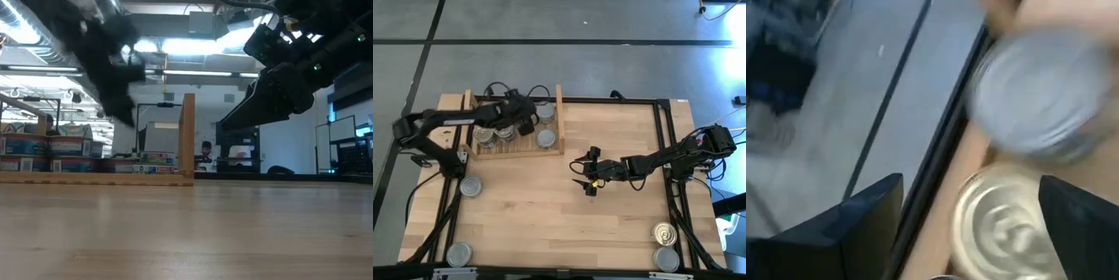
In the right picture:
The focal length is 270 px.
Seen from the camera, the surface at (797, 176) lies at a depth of 2.09 m.
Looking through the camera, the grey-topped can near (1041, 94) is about 0.16 m away.
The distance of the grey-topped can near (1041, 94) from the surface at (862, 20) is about 2.22 m.
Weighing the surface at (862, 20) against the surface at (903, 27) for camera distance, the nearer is the surface at (903, 27).
